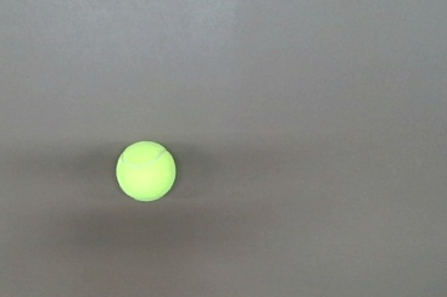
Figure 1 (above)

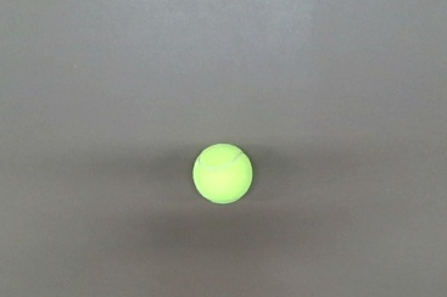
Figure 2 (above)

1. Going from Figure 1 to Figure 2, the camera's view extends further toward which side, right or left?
Left.
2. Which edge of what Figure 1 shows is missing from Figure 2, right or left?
Right.
